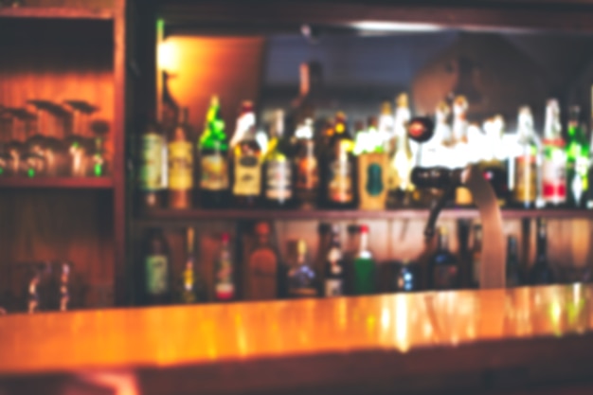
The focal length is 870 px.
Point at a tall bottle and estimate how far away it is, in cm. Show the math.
Location: (214, 159)
Endpoints: (214, 96), (214, 206)
Size in the image = 206 - 96 = 110 px
Actual size ~ 29.8 cm
Depth = focal length * actual size / size in the image = 870 * 29.8 / 110 = 235.7 cm
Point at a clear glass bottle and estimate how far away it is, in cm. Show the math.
Location: (553, 158)
Endpoints: (552, 98), (554, 206)
Size in the image = sqrt((554 - 552)**2 + (206 - 98)**2) = 108 px
Actual size ~ 31.0 cm
Depth = focal length * actual size / size in the image = 870 * 31.0 / 108 = 249.7 cm
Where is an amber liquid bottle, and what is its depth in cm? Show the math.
Location: (180, 165)
Endpoints: (179, 207), (184, 109)
Size in the image = sqrt((184 - 179)**2 + (207 - 109)**2) = 98 px
Actual size ~ 26.3 cm
Depth = focal length * actual size / size in the image = 870 * 26.3 / 98 = 233.5 cm
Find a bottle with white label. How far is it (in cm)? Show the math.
Location: (278, 167)
Endpoints: (278, 110), (278, 207)
Size in the image = 207 - 110 = 97 px
Actual size ~ 26.2 cm
Depth = focal length * actual size / size in the image = 870 * 26.2 / 97 = 235.0 cm
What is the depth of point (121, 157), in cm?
213.2
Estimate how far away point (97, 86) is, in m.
2.35
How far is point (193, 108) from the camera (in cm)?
249.6
